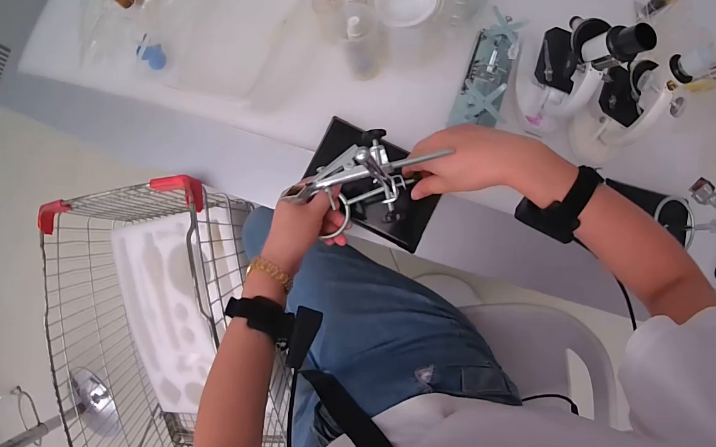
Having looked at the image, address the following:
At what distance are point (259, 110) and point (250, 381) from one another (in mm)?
412

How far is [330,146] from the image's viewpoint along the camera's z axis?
579 mm

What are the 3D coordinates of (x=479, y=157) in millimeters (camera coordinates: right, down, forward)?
(119, -65, 363)

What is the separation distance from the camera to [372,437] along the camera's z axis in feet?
1.150

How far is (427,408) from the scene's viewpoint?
35.7 centimetres

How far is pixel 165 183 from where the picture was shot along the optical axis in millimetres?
573

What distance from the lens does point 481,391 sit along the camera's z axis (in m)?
0.384

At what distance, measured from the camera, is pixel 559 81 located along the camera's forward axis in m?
0.445

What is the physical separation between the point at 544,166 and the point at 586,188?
0.155ft

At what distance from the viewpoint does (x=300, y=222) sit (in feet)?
1.419

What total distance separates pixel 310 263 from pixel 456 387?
29.8 cm

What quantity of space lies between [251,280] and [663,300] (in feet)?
1.412

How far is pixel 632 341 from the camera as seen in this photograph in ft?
0.729

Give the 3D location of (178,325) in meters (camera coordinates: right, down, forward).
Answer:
(-0.391, 0.218, 0.751)

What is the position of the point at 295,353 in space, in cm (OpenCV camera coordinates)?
(-7.1, 14.4, 40.9)

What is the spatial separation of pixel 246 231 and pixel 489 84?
50.1 cm

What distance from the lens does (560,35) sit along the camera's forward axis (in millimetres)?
439
